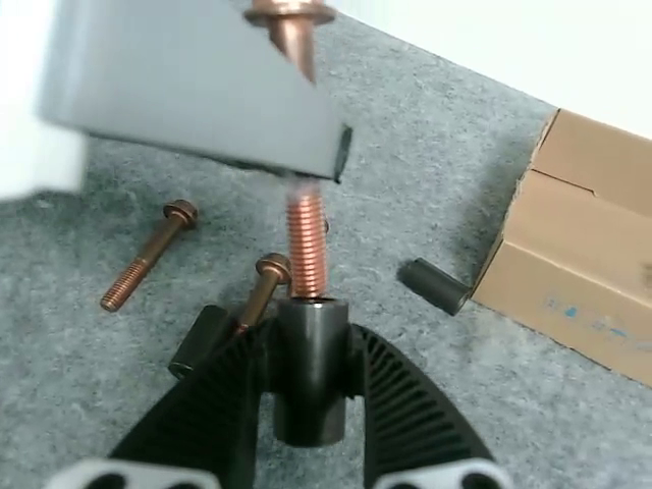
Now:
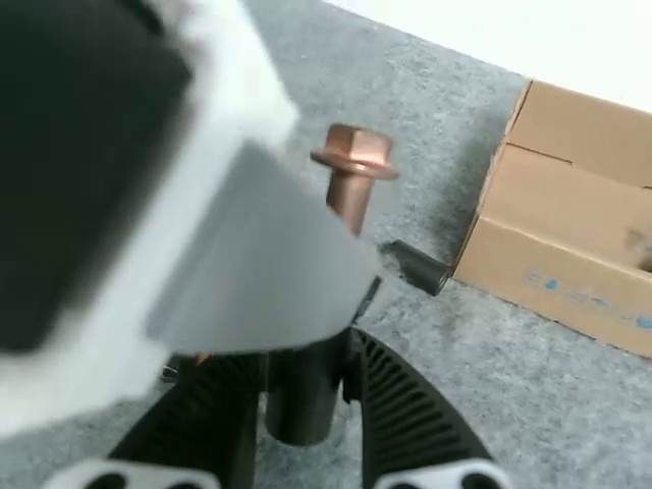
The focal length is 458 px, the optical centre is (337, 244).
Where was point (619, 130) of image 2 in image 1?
[644, 163]
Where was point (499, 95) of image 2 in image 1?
[522, 120]
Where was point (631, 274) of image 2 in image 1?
[648, 306]
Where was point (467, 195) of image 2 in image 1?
[488, 217]
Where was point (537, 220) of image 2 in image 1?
[557, 247]
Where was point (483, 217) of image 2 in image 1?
[506, 241]
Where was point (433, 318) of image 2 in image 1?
[450, 337]
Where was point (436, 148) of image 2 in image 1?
[460, 169]
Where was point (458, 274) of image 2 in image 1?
[478, 296]
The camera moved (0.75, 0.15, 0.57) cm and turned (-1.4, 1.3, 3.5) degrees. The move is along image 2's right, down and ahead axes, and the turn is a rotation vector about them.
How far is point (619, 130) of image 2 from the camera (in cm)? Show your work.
Same point in image 1: (644, 163)
Lens distortion: small
With the camera's turn undone = (644, 163) rotated by (1.4, -1.3, -3.5) degrees = (625, 135)
Parallax in x = 625 − 619 = 6 px, too small to triangulate
Depth ≈ 30.9 cm
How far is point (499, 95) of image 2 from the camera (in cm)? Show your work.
Same point in image 1: (522, 120)
Lens distortion: small
With the camera's turn undone = (522, 120) rotated by (1.4, -1.3, -3.5) degrees = (503, 98)
Parallax in x = 503 − 499 = 4 px, too small to triangulate
Depth ≈ 41.6 cm
